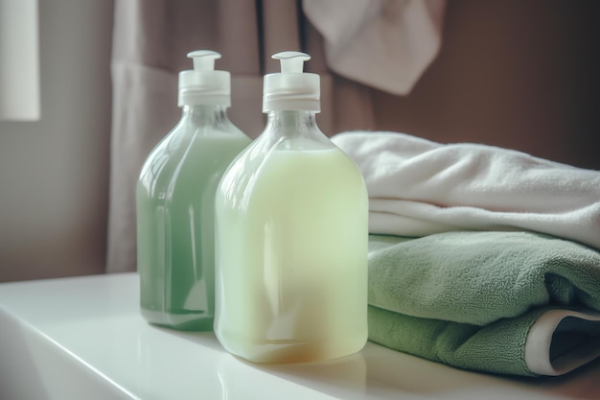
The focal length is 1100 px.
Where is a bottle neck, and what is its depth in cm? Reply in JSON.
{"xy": [292, 123], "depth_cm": 72.9}
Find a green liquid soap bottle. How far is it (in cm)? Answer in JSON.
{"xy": [292, 236], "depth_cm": 69.5}
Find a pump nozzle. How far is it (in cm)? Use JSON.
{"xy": [291, 85], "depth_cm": 70.9}
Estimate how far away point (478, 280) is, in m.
0.697
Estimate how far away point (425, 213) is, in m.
0.785
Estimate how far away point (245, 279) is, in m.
0.709
